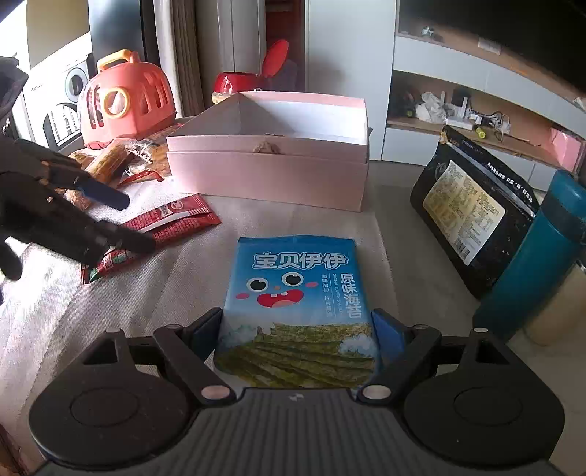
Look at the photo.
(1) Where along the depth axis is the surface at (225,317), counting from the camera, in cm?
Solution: ~13 centimeters.
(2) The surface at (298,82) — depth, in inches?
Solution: ~53 inches.
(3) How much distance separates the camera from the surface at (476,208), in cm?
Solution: ~31 centimeters.
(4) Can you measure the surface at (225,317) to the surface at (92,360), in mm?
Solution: ~74 millimeters.
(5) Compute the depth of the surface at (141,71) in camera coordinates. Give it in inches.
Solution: ~13 inches.
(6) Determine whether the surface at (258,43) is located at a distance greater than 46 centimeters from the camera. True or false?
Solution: True.
